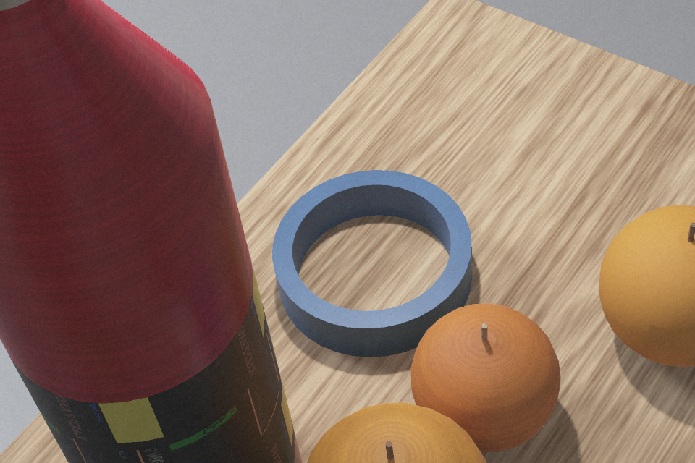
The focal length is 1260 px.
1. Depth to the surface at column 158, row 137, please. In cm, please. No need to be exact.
35 cm or so.
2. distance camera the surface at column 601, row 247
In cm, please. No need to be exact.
It's roughly 62 cm from the lens.
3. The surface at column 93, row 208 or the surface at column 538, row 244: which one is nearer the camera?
The surface at column 93, row 208, by the look of it.
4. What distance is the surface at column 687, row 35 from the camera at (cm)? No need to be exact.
Estimated at 178 cm.
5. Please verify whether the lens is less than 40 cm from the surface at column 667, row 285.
no
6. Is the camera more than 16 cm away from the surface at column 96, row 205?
yes
